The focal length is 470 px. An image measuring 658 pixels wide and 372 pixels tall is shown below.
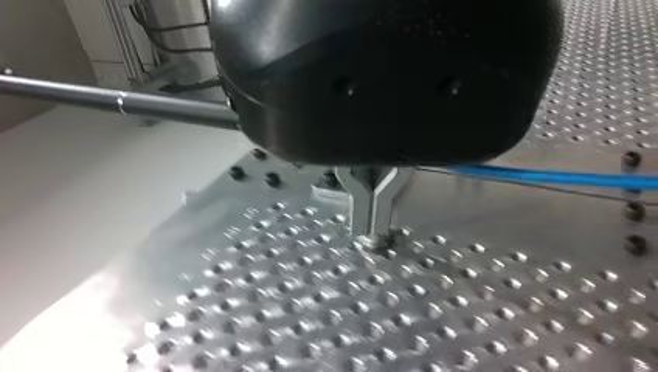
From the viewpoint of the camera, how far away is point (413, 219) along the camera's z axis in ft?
0.89

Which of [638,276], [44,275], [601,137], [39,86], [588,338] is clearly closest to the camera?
[588,338]

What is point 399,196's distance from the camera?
29.3cm

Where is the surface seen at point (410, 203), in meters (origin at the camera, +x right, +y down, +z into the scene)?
(0.047, 0.005, 0.285)

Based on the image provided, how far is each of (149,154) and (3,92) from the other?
1.27 m

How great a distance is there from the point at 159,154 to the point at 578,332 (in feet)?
6.14

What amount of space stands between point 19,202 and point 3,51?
0.92m

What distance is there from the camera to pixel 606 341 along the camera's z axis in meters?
0.19

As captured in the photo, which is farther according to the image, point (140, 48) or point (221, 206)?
point (140, 48)

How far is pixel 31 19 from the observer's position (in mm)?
2242

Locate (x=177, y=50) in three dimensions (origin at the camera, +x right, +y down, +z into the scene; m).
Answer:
(-0.692, -0.652, 2.112)

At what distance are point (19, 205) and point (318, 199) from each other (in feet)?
5.76

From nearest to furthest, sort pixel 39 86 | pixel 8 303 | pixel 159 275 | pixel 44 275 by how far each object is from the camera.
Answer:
pixel 159 275 < pixel 39 86 < pixel 8 303 < pixel 44 275

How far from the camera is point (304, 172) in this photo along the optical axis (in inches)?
12.83

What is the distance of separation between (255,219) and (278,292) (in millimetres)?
66

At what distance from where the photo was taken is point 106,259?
1388 mm

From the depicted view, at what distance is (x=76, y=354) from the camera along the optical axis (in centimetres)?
21.1

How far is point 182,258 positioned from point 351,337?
11.0 centimetres

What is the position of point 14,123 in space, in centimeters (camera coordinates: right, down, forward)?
(-150.7, -34.7, 224.1)

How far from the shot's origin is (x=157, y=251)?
26.8cm

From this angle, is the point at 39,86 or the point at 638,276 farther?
the point at 39,86

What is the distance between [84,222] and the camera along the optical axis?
1551mm

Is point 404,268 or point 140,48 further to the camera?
point 140,48
